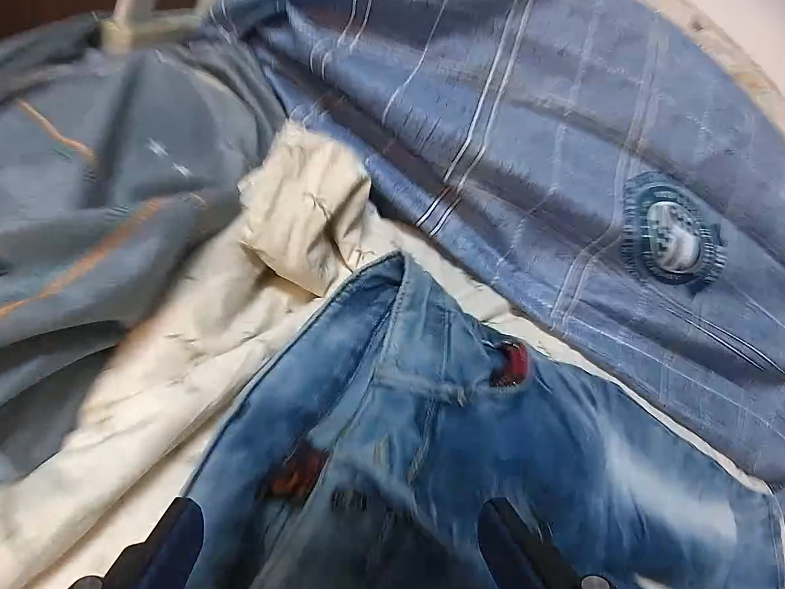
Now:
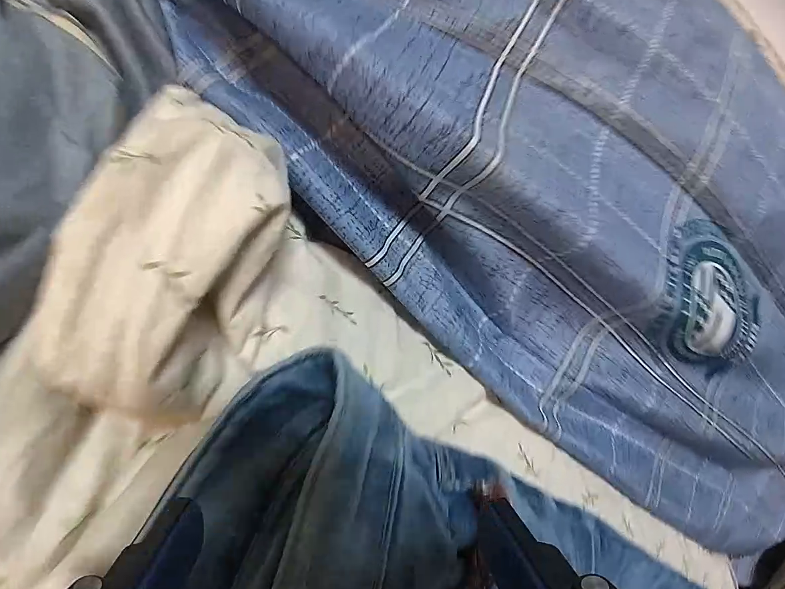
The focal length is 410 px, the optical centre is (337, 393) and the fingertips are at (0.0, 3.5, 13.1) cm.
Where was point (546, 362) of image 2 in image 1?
[551, 287]
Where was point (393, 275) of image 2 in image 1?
[435, 228]
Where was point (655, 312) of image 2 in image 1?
[620, 238]
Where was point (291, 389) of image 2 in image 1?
[379, 277]
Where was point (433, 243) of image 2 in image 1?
[459, 212]
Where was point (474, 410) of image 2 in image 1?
[501, 317]
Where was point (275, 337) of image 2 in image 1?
[367, 256]
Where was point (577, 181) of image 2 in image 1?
[543, 158]
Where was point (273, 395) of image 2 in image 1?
[367, 281]
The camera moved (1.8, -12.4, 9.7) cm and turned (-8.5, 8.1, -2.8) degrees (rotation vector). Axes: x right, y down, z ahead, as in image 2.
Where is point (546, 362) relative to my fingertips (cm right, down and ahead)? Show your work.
In image 1: (551, 287)
Lens distortion: too large to triangulate
Depth by eye ≈ 24.9 cm
Right of the camera ≈ 14.1 cm
Down from the camera ≈ -2.1 cm
From the fingertips = (right, down, depth) − fingertips = (14.1, -2.1, 24.9) − (0.0, 3.5, 13.1) = (14.1, -5.6, 11.8) cm
Between the fingers? no
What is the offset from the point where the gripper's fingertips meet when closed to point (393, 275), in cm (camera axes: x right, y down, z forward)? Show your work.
In image 1: (435, 228)
Lens distortion: too large to triangulate
Depth by eye ≈ 22.3 cm
Right of the camera ≈ 3.2 cm
Down from the camera ≈ -6.6 cm
From the fingertips = (right, down, depth) − fingertips = (3.2, -6.6, 22.3) − (0.0, 3.5, 13.1) = (3.2, -10.1, 9.2) cm
Between the fingers? no
